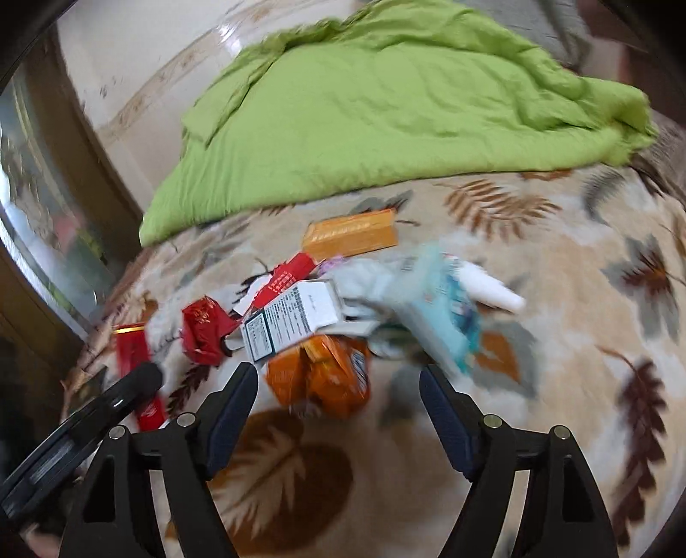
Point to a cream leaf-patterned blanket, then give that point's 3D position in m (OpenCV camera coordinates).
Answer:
(536,344), at (0.136, 0.032, 0.141)

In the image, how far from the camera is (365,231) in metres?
0.258

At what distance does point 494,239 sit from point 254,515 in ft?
1.006

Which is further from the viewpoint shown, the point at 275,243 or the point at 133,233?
the point at 133,233

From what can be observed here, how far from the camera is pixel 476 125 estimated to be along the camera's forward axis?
1.064 feet

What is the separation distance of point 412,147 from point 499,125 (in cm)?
18.0

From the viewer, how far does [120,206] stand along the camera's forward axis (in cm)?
75.1

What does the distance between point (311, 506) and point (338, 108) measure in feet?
1.751

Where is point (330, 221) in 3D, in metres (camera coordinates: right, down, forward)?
(-0.010, -0.087, 0.297)

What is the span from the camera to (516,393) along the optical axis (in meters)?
0.128

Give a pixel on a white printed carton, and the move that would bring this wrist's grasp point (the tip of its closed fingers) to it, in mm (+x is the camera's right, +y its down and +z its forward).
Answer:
(292, 320), offset (-29, -22, 28)

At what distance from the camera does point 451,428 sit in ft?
0.250

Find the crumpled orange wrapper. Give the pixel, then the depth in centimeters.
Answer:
(320, 376), 12.8 centimeters

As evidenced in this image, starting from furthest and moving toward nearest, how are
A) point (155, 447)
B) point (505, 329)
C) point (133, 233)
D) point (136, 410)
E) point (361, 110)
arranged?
point (133, 233)
point (361, 110)
point (505, 329)
point (136, 410)
point (155, 447)

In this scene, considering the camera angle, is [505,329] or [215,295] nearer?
[505,329]

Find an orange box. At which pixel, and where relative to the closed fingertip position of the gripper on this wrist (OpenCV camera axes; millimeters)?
[350, 236], offset (11, -97, 135)

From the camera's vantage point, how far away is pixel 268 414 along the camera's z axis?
17.9 cm

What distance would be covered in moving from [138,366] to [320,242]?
0.211m

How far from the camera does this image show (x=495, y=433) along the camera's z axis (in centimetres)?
6.4

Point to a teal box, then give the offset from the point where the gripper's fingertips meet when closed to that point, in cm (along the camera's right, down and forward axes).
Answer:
[442, 318], offset (5.5, -2.5, 0.6)

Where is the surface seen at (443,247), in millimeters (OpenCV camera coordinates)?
(103, -48, 240)

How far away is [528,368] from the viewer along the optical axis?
0.442 feet
